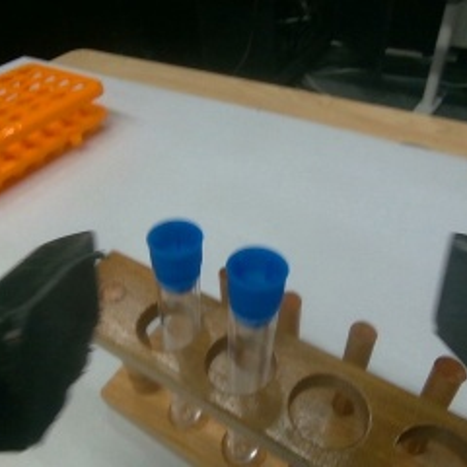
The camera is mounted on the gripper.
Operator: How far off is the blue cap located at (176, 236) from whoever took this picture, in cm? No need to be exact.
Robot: I'd estimate 13 centimeters.
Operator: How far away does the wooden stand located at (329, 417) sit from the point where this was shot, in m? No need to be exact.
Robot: Roughly 0.12 meters.
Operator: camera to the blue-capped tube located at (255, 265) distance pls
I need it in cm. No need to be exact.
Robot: Maybe 11 centimeters.
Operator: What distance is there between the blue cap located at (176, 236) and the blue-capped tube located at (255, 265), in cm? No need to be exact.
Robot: I'd say 3 centimeters.
